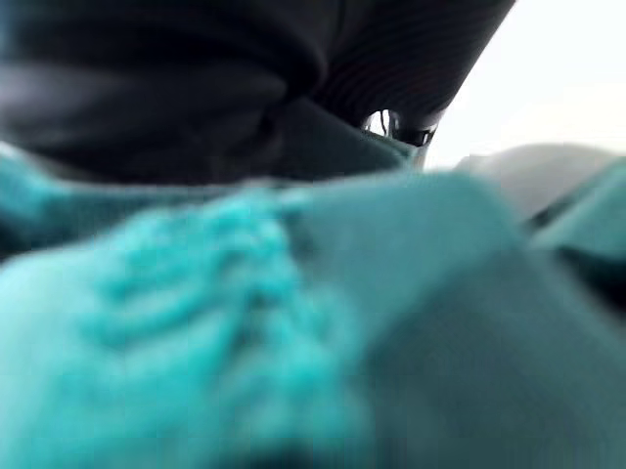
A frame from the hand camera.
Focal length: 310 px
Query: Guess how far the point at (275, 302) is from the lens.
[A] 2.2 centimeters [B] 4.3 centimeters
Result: B
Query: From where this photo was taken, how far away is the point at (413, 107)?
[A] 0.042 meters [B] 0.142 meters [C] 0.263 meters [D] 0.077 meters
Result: B
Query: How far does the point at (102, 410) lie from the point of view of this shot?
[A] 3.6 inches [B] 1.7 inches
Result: B
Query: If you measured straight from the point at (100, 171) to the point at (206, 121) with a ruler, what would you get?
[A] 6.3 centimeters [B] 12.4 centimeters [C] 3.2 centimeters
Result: C
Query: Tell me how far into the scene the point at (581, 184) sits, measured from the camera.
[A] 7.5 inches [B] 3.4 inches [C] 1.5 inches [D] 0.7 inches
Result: B
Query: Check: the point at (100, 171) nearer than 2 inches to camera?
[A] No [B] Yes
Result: A
